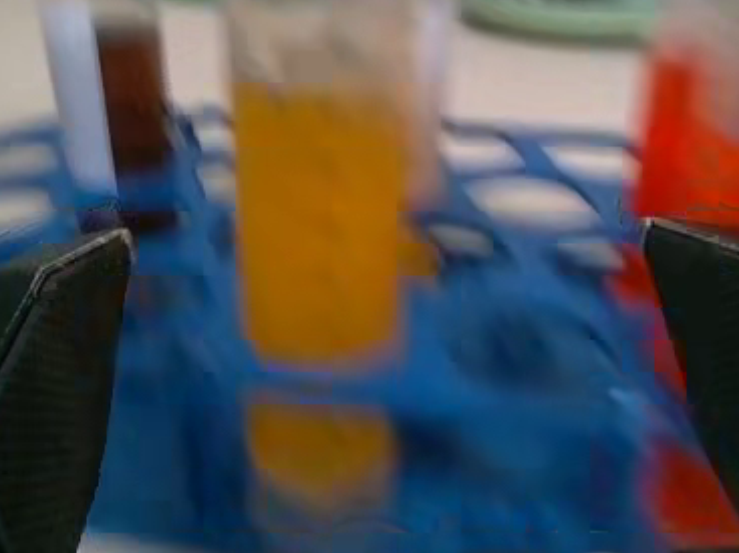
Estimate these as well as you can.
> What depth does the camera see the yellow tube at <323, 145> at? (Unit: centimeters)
About 11.0 cm
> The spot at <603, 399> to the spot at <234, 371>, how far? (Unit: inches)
About 2.2 in
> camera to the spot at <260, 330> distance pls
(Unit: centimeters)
About 12.9 cm
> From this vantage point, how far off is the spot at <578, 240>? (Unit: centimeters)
About 17.2 cm
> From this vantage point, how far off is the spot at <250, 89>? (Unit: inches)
About 4.3 in
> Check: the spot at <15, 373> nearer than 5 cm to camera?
No
